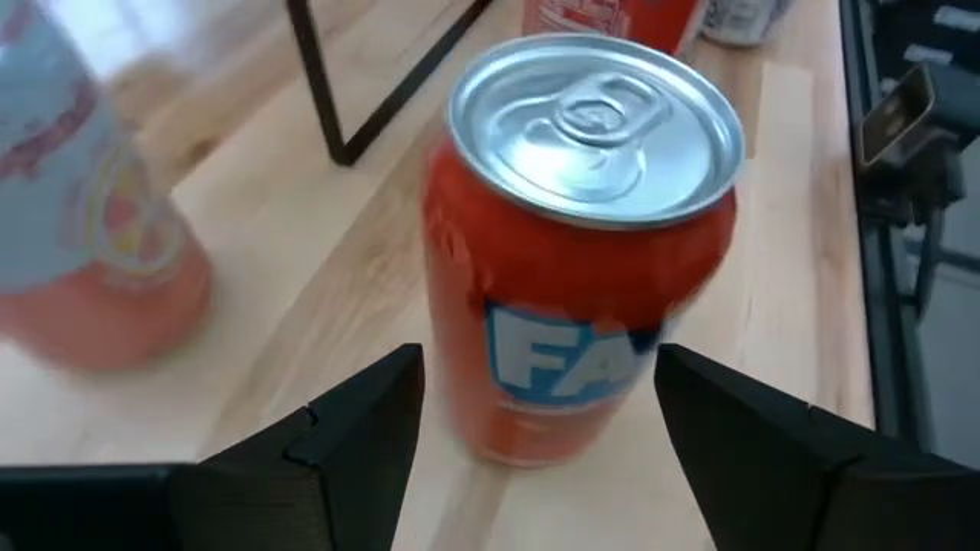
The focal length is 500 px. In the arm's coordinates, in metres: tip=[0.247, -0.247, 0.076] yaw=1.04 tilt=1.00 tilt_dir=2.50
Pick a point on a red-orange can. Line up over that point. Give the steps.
Red-orange can: pixel (582, 230)
Going straight down, the gripper lands at: (539, 365)
Gap right in the picture ~ -0.001 m
Gap up in the picture ~ 0.008 m
Picture right, in the arm's axes = (cos(yaw), sin(yaw)) = (cos(1.04), sin(1.04)) = (0.506, 0.862)
Picture up, in the arm's axes = (-sin(yaw), cos(yaw)) = (-0.862, 0.506)
Move = gap right * picture right + gap up * picture up = -0.001 * (0.506, 0.862) + 0.008 * (-0.862, 0.506) = (-0.007, 0.003) m
New position = tip + move = (0.247, -0.247) + (-0.007, 0.003) = (0.240, -0.244) m
Length of the move = sqrt((-0.007)**2 + 0.003**2) = 0.008 m
Already lined up (within 0.02 m)? 0.008 < 0.02, so yes
